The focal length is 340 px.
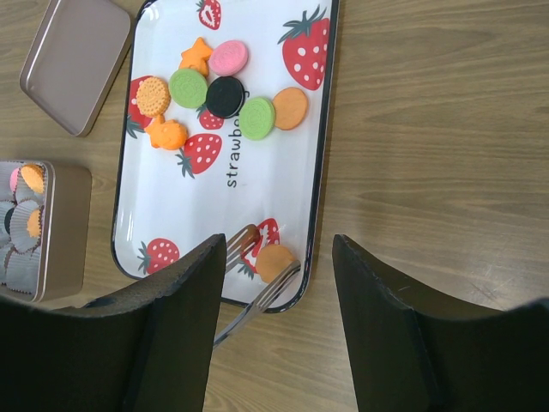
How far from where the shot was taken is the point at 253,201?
0.356 m

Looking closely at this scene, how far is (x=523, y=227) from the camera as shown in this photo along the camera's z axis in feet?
0.860

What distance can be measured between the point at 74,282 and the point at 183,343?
0.448 meters

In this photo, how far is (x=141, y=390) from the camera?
0.216ft

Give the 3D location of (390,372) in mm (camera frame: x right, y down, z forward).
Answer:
(27, 39, 80)

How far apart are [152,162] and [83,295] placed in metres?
0.219

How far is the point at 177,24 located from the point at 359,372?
0.432m

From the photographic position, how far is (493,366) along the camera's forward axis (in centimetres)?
4.3

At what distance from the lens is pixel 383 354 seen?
0.085 metres

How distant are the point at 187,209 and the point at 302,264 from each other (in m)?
0.156

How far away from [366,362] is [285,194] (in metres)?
0.249

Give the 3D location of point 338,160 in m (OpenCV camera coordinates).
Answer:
(0.058, -0.047, 0.323)

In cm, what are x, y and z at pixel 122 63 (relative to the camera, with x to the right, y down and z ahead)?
(-21.2, -19.8, 45.2)

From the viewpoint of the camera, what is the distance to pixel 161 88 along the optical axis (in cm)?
40.0

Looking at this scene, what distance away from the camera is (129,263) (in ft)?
1.364

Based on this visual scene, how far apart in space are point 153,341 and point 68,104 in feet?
1.785

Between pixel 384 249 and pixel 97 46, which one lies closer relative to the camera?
pixel 384 249

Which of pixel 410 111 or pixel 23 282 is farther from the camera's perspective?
pixel 23 282

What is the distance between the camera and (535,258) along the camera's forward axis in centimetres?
25.8

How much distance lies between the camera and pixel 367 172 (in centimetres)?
31.2

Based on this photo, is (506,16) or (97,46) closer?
(506,16)

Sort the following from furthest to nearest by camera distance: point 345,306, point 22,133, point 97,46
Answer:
1. point 22,133
2. point 97,46
3. point 345,306

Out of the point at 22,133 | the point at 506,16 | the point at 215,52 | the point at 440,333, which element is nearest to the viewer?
the point at 440,333
